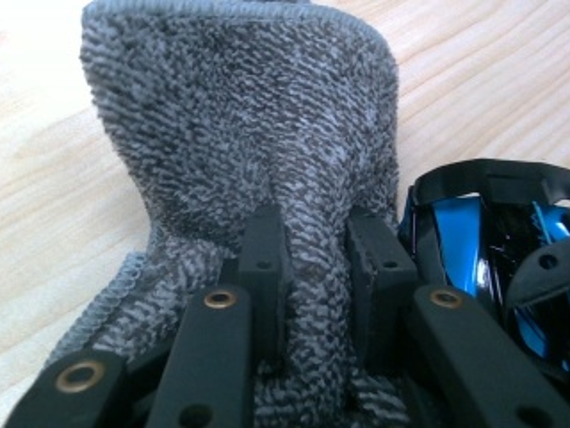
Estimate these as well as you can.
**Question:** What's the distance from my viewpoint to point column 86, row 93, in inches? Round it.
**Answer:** 6 inches

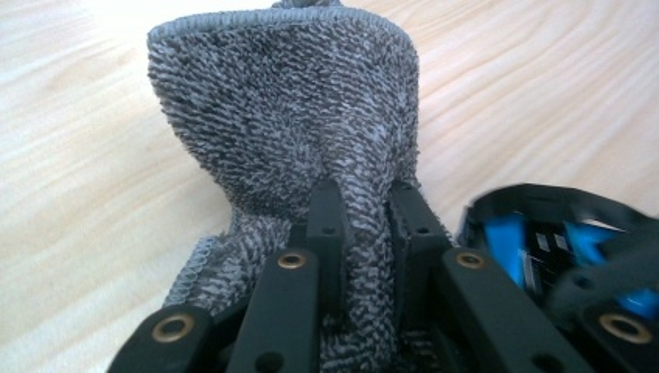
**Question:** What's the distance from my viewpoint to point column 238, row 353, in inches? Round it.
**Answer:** 2 inches

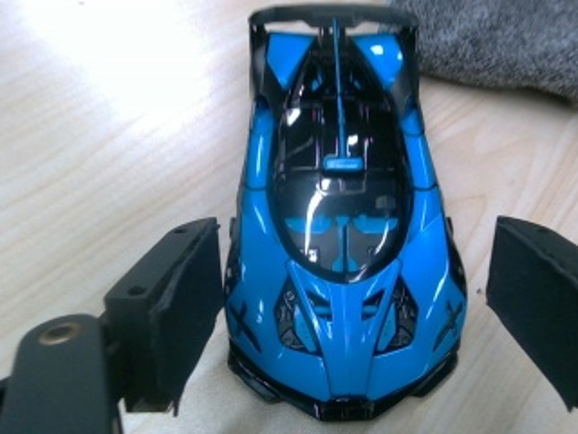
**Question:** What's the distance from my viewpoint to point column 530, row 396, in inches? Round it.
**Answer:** 4 inches

